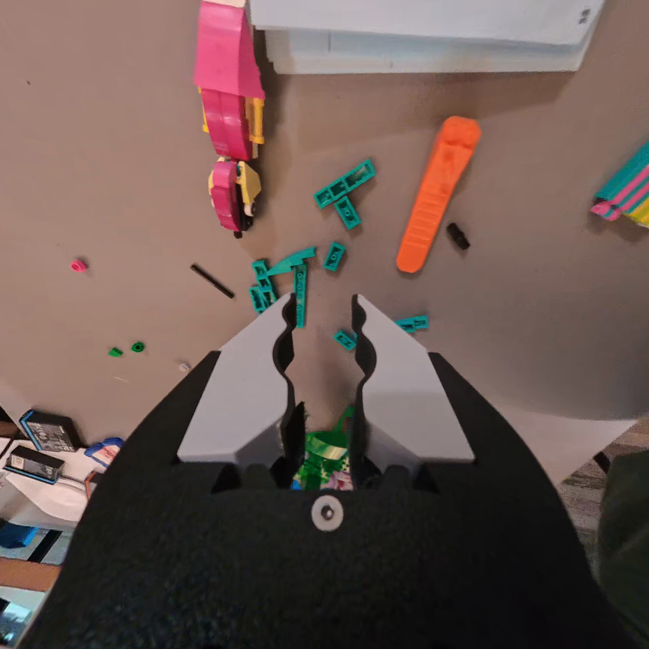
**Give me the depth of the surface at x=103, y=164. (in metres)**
0.147 metres

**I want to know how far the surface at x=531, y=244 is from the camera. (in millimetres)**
153 millimetres

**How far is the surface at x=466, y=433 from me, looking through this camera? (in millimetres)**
68 millimetres

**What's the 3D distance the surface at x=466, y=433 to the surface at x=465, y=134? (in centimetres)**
12.4 centimetres

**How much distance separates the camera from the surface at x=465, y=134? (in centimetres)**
11.9 centimetres

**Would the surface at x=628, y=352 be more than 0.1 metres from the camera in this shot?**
Yes

